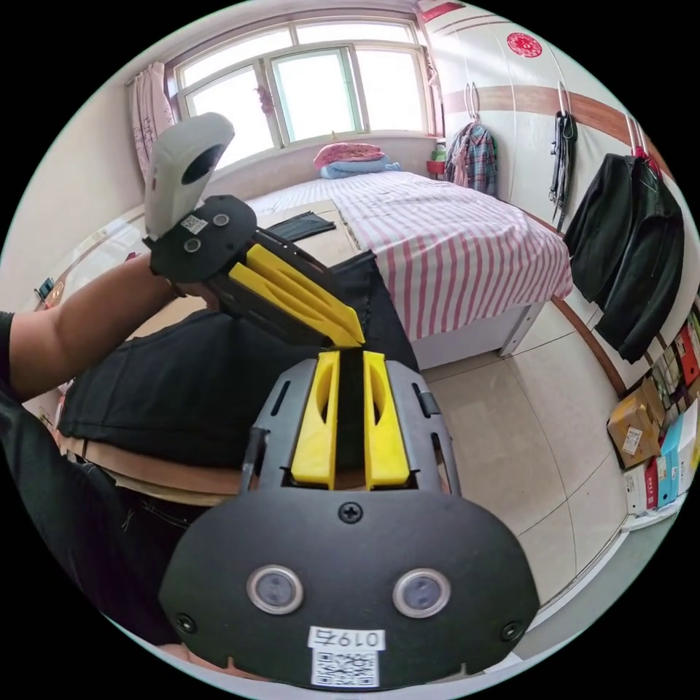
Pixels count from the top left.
camera depth of the spot at pixel <184, 434>	24 cm
the spot at pixel <462, 465> depth	88 cm
which farther the spot at pixel <448, 187> vs the spot at pixel <375, 305>	the spot at pixel <448, 187>
nearer of the spot at pixel <205, 396> and the spot at pixel <282, 178>	the spot at pixel <205, 396>
the spot at pixel <270, 379> camera distance	29 cm
line length the spot at pixel <282, 178> to the spot at pixel <375, 305>	338 cm
